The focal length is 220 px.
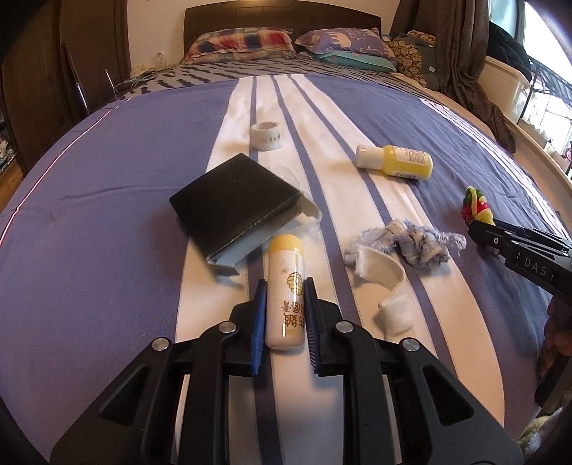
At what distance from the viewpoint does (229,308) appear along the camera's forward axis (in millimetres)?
115

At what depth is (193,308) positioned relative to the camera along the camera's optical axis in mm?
113

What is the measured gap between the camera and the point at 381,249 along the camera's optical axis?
13.7 centimetres

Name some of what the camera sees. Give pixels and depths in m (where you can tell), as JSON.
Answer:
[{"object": "clear plastic tray", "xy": [312, 218]}, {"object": "white elastic band", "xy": [383, 272]}, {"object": "yellow bottle", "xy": [397, 162], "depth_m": 0.186}, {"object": "yellow cap", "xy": [286, 243], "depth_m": 0.127}, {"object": "black box", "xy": [234, 204], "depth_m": 0.134}]

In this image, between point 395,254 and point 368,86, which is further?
point 368,86

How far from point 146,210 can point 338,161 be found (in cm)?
19.1

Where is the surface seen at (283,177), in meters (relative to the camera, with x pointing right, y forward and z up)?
(-0.003, 0.196, 0.049)

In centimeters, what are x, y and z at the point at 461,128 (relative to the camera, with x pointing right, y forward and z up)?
(54.4, 47.2, 32.2)

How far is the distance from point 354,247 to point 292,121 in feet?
0.76

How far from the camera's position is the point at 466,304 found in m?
0.11

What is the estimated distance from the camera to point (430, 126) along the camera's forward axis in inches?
14.69

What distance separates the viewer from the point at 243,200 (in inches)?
5.30

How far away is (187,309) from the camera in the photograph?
11.2 cm

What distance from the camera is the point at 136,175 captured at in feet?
0.65

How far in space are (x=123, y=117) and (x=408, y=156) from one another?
0.56 m

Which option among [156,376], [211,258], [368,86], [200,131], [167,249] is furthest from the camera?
[368,86]

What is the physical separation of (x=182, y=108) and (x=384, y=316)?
0.45 metres

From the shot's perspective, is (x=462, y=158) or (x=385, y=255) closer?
(x=385, y=255)
